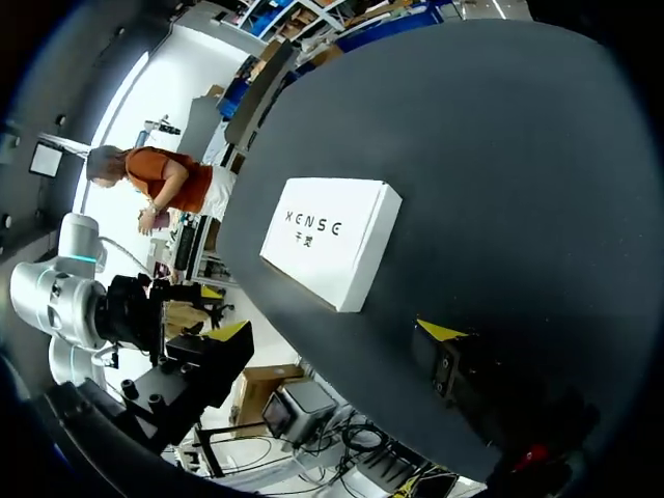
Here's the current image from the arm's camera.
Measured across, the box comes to 13 centimetres.
